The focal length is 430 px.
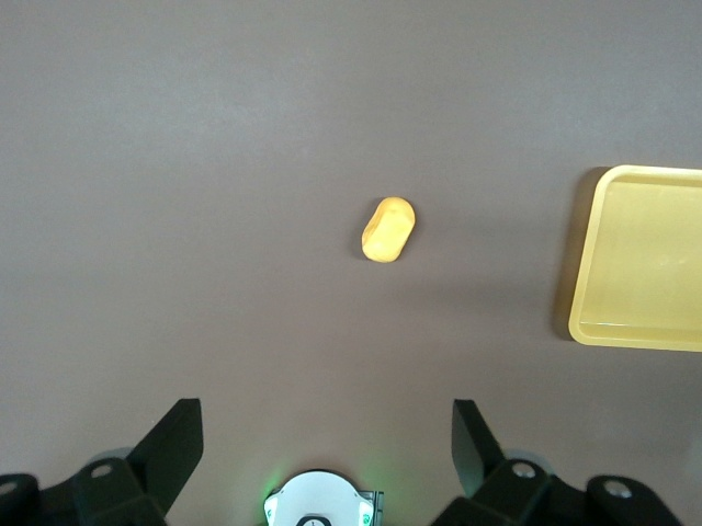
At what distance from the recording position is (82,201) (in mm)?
631

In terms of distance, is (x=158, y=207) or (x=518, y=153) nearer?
(x=518, y=153)

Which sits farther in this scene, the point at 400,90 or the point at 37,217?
the point at 37,217

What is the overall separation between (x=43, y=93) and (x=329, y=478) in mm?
739

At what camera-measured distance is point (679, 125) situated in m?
0.573

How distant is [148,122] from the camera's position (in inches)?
23.52

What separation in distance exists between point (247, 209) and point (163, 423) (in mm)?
522

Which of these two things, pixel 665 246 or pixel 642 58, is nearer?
pixel 642 58

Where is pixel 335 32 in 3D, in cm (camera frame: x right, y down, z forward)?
(-2.5, -31.2, 55.9)

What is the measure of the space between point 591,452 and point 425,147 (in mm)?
577

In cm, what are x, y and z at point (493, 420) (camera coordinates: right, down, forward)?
(23.0, 25.3, 70.0)

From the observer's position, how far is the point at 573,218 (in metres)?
0.611

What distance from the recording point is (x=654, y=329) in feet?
2.129

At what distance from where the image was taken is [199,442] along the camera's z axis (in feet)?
0.494

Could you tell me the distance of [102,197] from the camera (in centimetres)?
62.8

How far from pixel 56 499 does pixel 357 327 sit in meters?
0.572

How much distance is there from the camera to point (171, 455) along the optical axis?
0.127 meters

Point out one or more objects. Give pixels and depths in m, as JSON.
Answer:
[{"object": "potato", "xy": [387, 230], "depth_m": 0.590}, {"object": "tray", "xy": [642, 256], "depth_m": 0.620}]
